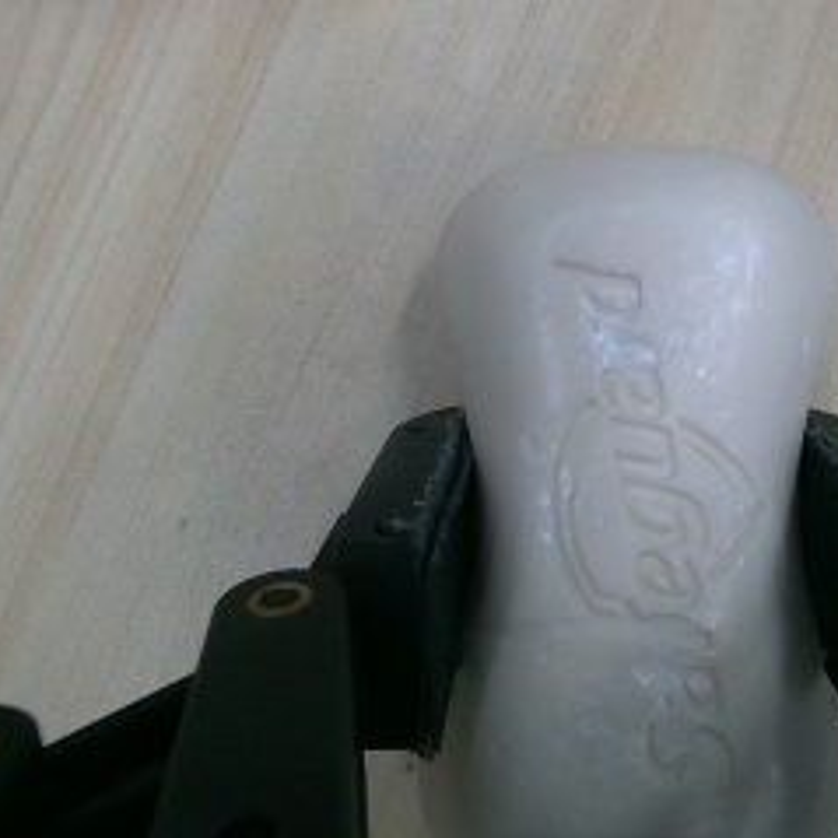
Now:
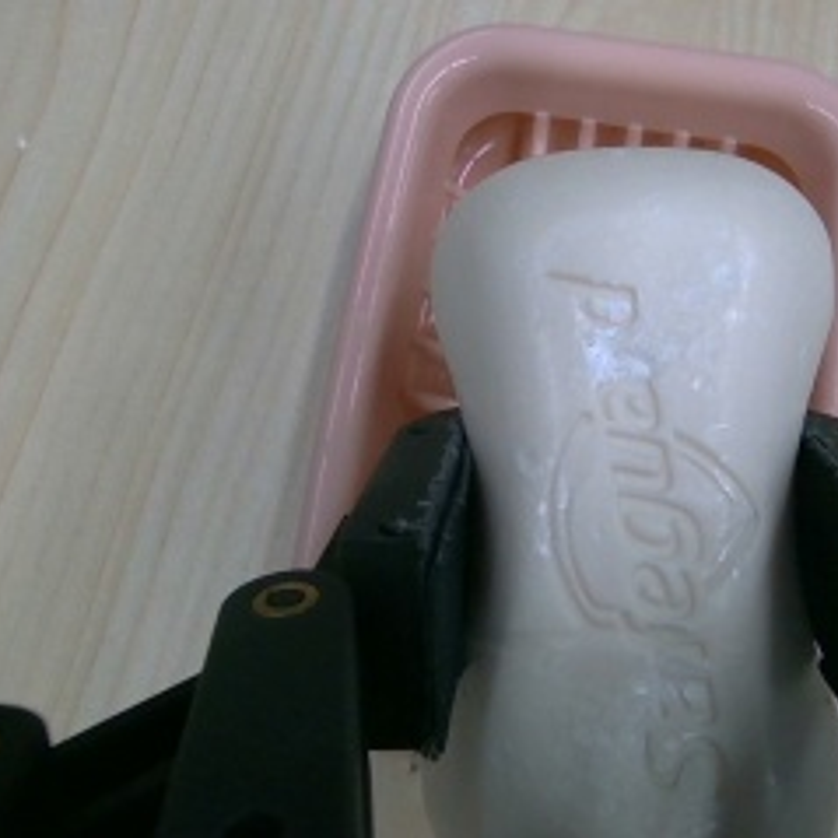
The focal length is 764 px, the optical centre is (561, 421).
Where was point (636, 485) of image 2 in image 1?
moved
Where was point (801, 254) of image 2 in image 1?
moved
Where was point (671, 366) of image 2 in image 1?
moved
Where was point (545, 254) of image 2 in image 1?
moved
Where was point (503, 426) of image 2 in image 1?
moved
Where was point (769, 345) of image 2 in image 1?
moved
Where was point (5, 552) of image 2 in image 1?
out of view
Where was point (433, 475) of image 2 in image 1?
on the gripper
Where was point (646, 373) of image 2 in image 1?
moved
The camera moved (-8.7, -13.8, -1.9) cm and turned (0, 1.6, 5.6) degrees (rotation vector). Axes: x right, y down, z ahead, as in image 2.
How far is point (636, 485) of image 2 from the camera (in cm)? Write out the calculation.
Same point in image 1: it moved, so can't triangulate
Estimated depth ≈ 7.2 cm
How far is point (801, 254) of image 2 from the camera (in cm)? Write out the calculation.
Same point in image 1: it moved, so can't triangulate
Estimated depth ≈ 7.9 cm
